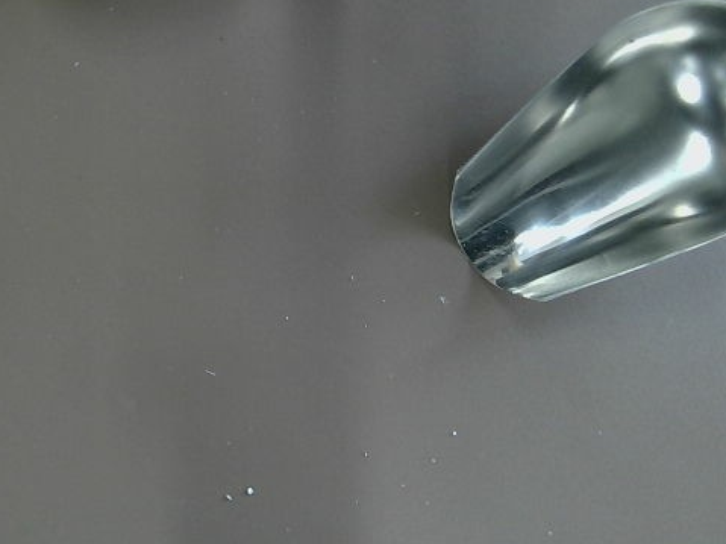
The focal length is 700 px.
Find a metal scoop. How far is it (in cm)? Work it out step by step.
Position in the image: (617, 149)
Opposite edges: (581, 56), (658, 262)
Size in pixels = √((658 - 581)² + (262 - 56)²) = 220 px
True size ≈ 9.3 cm
Depth = focal length · true size / size in pixels = 700 · 9.3 / 220 = 29.6 cm
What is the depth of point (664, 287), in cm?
31.7
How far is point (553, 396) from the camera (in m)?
0.323
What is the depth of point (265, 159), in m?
0.348
